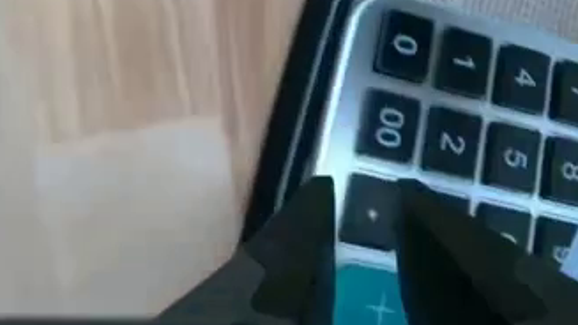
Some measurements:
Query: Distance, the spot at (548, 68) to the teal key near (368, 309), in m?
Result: roughly 0.077 m
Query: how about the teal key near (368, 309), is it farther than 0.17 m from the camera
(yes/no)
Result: no
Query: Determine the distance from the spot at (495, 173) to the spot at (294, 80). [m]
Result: roughly 0.054 m
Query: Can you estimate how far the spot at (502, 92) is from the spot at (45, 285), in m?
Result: roughly 0.114 m
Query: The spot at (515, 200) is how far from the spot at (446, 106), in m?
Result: roughly 0.028 m
